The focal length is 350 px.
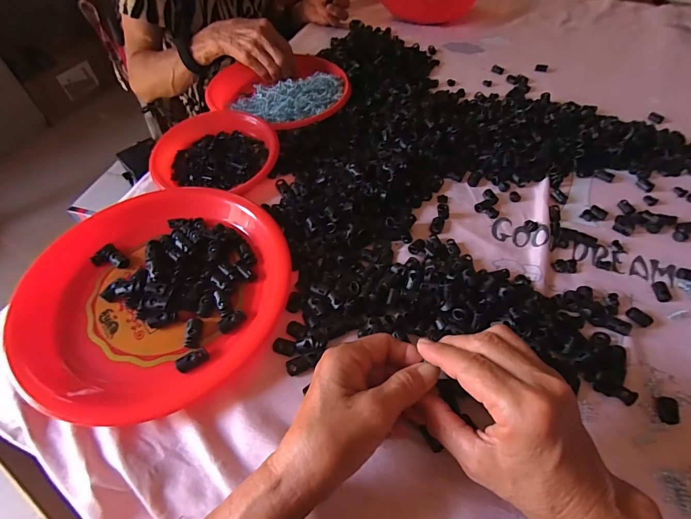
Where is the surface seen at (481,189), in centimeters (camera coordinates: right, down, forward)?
(17.5, -8.9, 45.6)

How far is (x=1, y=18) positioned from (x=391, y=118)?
5.094 ft

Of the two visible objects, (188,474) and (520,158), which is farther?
(520,158)

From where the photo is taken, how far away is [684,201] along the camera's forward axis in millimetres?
435

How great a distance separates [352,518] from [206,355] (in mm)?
180

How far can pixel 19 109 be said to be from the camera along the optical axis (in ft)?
3.927

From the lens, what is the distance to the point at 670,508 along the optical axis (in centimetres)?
26.0

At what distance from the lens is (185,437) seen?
28.9cm

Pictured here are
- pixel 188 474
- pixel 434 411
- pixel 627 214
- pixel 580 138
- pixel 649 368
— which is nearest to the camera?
pixel 434 411

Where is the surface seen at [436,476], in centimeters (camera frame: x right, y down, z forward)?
(6.9, 16.5, 27.0)

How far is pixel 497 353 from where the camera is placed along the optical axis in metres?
0.233

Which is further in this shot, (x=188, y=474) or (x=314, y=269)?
(x=314, y=269)

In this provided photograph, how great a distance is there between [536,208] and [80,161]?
1.558 meters

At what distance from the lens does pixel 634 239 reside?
0.404m

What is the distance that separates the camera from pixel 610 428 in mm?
291

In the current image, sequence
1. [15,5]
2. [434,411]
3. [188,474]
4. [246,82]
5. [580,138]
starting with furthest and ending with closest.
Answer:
[15,5] → [246,82] → [580,138] → [188,474] → [434,411]

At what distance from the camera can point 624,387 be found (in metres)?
0.304

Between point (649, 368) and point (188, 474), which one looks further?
point (649, 368)

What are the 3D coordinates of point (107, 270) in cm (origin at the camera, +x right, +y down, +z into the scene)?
(-26.2, 1.2, 38.9)

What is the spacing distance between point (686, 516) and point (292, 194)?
0.451 m

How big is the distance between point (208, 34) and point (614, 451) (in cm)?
74.3

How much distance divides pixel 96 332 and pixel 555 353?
431mm

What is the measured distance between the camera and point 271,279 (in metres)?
0.369
